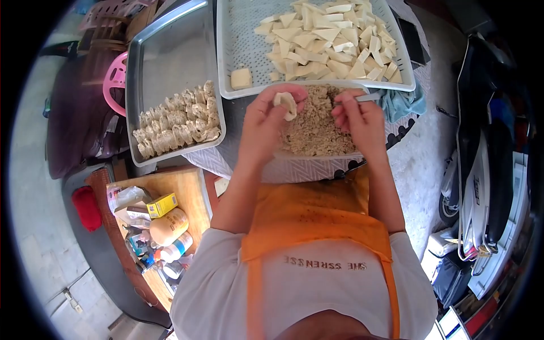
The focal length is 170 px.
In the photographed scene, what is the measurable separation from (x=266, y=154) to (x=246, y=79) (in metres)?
0.218

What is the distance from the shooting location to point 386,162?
25.0 centimetres

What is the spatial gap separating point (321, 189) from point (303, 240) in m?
0.223

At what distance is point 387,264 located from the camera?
0.191 metres

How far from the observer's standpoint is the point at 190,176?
0.593 metres

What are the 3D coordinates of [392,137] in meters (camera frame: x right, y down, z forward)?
(0.296, -0.103, 0.358)

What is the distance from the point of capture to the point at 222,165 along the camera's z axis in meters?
0.421

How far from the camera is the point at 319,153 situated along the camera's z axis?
0.317 m

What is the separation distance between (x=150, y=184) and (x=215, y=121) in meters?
0.507

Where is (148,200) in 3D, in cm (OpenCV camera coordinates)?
(-47.5, 8.2, 52.4)

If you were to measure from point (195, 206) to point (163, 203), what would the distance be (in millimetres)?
132

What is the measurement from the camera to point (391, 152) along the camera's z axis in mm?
949

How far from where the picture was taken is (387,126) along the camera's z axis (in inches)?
13.90

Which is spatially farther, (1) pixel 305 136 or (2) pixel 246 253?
(1) pixel 305 136

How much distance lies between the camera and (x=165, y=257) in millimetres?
509

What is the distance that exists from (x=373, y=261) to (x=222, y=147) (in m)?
0.392

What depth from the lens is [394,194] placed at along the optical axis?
28.1cm

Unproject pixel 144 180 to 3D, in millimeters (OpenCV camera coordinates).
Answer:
(-594, 6, 624)

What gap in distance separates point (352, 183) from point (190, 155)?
427 millimetres
